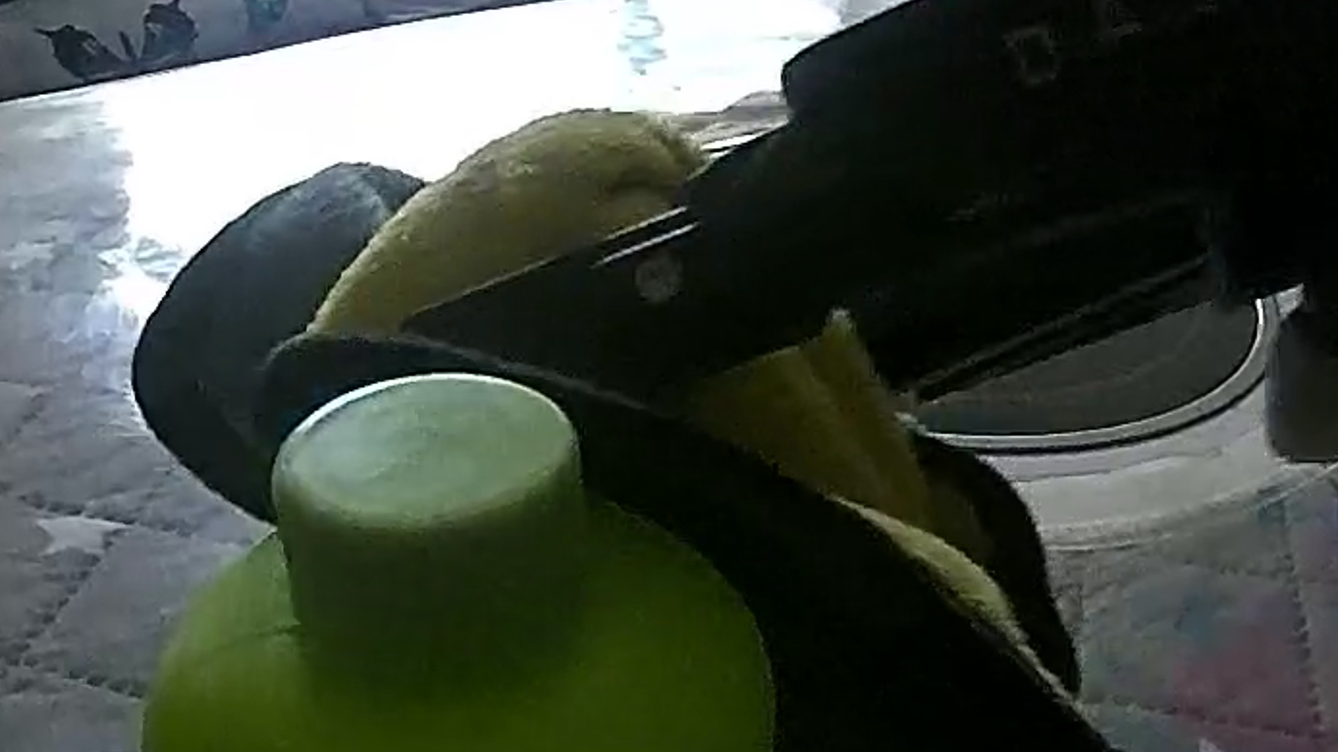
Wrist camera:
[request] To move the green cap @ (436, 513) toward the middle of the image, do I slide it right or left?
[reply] right
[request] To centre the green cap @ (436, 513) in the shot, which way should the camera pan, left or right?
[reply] left
